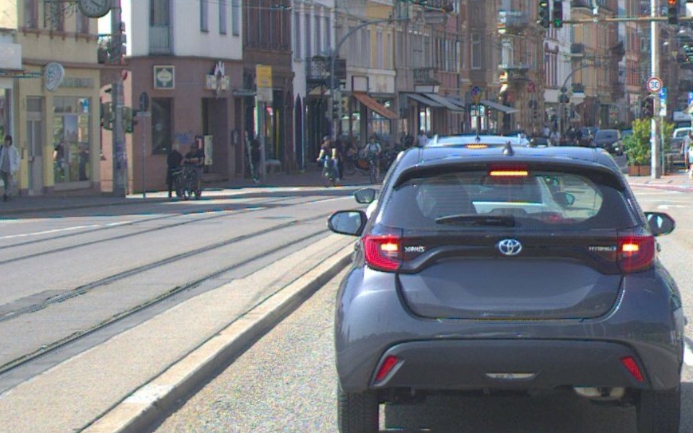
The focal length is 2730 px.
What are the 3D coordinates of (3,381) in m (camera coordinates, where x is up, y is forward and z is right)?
(-1.00, 16.89, -2.09)

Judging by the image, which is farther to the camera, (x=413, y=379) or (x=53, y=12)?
(x=53, y=12)

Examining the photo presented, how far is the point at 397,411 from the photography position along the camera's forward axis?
44.0 feet

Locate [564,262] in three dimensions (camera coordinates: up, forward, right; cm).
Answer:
(-22, 1326, 106)

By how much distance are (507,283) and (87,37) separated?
67.7 meters

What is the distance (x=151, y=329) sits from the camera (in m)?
20.9

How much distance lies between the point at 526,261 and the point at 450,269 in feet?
1.22

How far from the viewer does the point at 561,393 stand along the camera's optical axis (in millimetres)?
13481

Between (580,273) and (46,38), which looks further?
(46,38)

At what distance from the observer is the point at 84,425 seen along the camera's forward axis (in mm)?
13808

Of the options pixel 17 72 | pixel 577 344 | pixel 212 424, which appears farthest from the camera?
pixel 17 72

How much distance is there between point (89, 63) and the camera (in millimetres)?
78293

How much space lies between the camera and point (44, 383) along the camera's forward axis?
54.1ft

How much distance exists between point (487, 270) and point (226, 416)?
2.37 m

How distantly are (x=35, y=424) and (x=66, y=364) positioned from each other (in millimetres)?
3905

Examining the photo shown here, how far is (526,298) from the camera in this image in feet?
43.4

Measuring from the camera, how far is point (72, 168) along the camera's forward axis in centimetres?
7893

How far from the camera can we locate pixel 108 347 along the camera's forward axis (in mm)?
19386

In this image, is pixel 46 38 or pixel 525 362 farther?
pixel 46 38

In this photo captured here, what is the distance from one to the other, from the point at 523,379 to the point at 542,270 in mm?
539

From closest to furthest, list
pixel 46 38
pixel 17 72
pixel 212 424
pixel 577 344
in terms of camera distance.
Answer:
pixel 577 344 → pixel 212 424 → pixel 17 72 → pixel 46 38

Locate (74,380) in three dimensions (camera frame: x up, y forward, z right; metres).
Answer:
(-0.98, 16.57, -1.63)

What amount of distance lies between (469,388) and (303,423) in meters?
1.81
